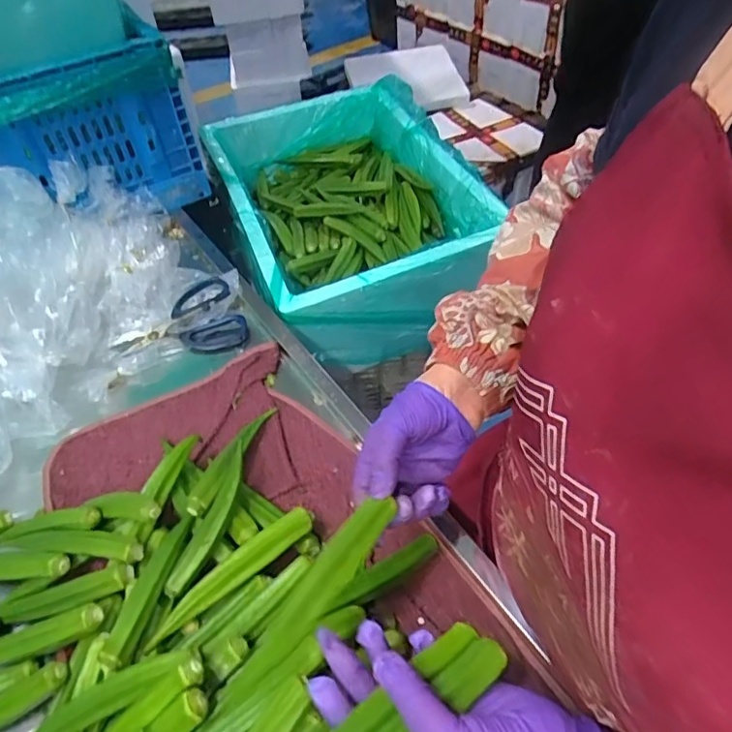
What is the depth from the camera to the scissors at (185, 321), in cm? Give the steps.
Edges: (112, 347), (232, 293)
True size parallel to the image plane ≈ 15.9 cm
Apparent size = √((232 − 112)² + (347 − 293)²) = 132 px
Focal length ≈ 540 px
Depth = focal length × true size / apparent size = 540 × 15.9 / 132 = 65.0 cm
